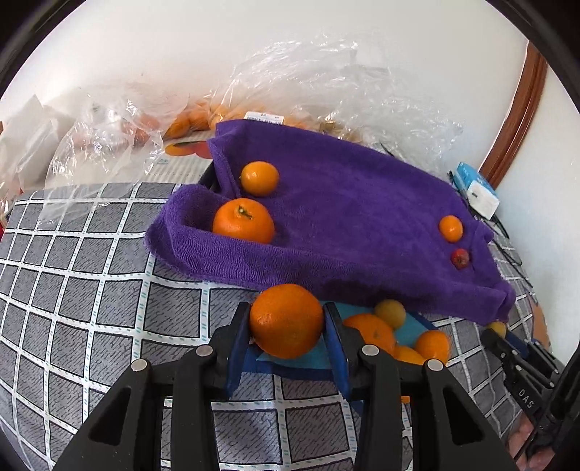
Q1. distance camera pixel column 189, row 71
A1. 26.3 cm.

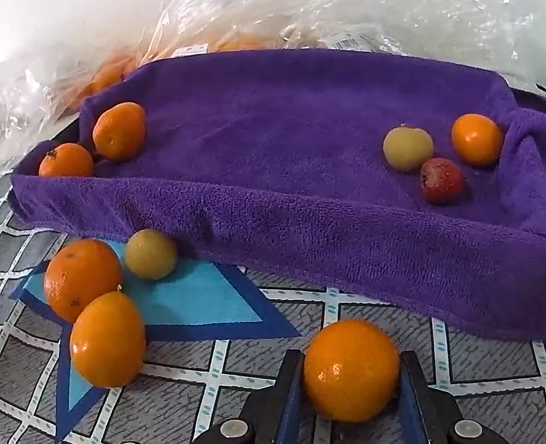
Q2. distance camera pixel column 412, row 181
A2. 18.1 cm.

